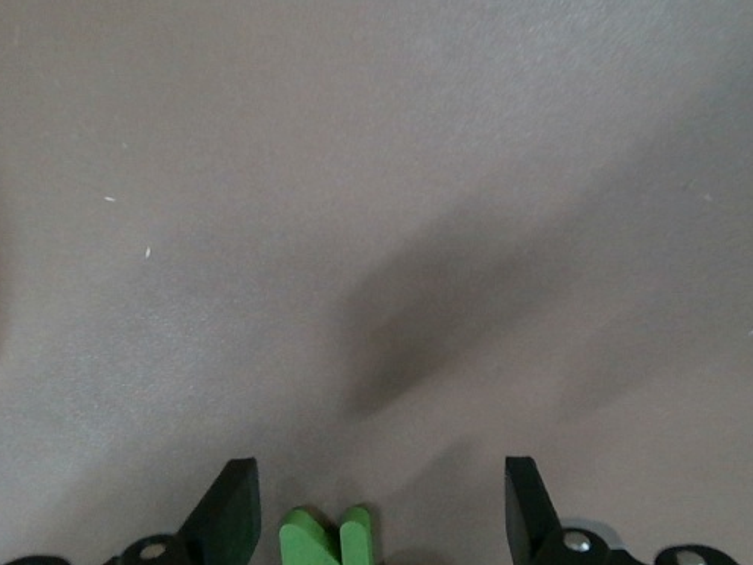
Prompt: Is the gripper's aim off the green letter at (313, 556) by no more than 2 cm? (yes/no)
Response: no

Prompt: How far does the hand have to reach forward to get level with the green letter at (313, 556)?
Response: 3.0 cm

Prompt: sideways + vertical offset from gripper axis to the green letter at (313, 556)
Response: left: 2.5 cm / down: 4.2 cm

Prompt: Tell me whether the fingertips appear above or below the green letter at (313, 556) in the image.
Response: above

